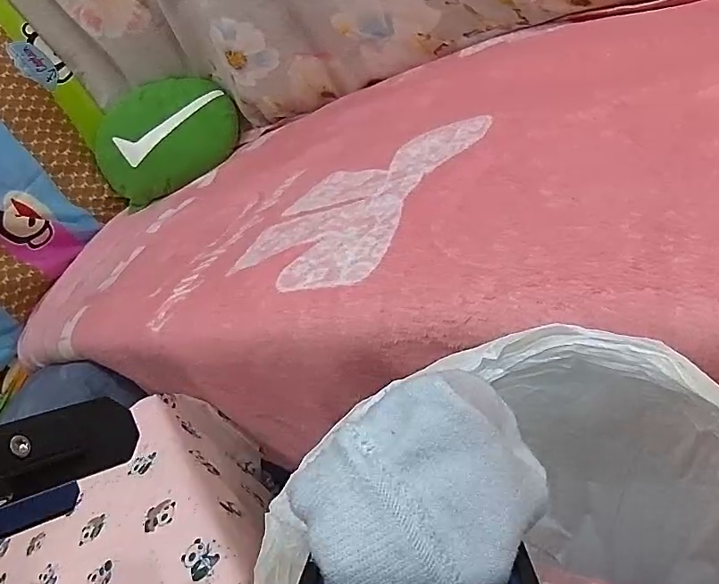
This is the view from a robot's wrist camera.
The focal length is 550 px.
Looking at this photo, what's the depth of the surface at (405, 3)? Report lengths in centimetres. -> 86.3 centimetres.
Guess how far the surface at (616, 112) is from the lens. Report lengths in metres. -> 0.414 metres.
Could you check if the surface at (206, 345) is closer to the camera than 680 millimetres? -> Yep.
